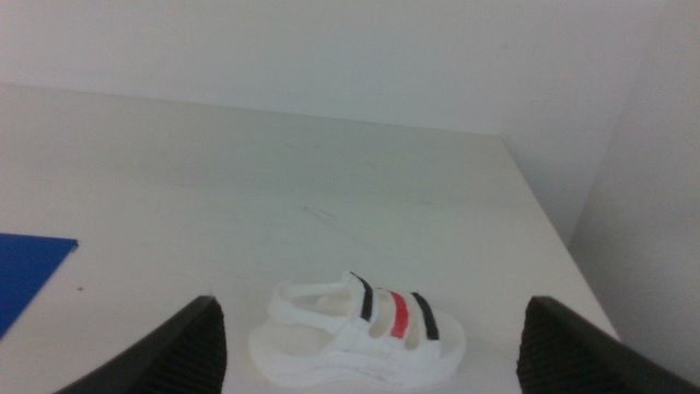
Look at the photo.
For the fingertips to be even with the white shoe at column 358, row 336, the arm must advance 6.3 in.
